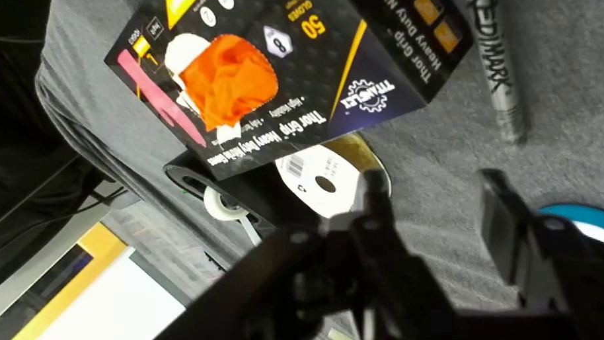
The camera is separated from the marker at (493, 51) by 23 centimetres.
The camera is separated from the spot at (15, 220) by 115 centimetres.
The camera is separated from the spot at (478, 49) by 25 centimetres.
